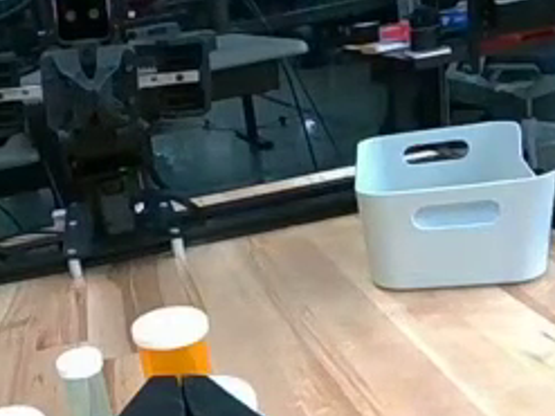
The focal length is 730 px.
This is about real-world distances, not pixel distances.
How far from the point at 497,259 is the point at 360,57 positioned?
247.6 cm

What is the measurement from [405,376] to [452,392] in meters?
0.031

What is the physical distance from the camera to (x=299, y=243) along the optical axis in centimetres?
72.5

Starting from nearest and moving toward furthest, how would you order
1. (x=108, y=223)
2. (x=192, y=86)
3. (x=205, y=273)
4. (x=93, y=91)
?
(x=93, y=91) → (x=192, y=86) → (x=205, y=273) → (x=108, y=223)

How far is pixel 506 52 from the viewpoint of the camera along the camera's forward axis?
256.5 cm

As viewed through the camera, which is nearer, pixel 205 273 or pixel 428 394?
pixel 428 394

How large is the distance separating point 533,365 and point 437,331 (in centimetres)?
7.0

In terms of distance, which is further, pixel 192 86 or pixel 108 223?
pixel 108 223

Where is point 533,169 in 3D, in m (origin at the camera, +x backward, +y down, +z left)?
(-0.684, -0.030, -0.211)

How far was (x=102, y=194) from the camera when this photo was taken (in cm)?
73.3

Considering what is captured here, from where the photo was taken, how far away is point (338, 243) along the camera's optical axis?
28.03 inches

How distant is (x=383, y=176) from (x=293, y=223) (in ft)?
0.350

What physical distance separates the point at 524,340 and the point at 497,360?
33 mm

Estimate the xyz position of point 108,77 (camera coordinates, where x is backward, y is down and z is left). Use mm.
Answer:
(-546, -98, 127)

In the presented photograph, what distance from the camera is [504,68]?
371.7 centimetres

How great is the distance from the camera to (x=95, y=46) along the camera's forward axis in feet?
1.867

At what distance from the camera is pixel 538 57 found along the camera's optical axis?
270.7cm

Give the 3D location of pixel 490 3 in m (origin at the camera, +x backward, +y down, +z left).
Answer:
(-2.482, -0.616, -0.627)

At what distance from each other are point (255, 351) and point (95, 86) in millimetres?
229

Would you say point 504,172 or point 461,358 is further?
point 504,172

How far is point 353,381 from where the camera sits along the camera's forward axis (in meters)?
0.473

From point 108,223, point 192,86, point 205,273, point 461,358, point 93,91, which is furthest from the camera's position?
point 108,223

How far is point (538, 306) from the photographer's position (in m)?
0.547
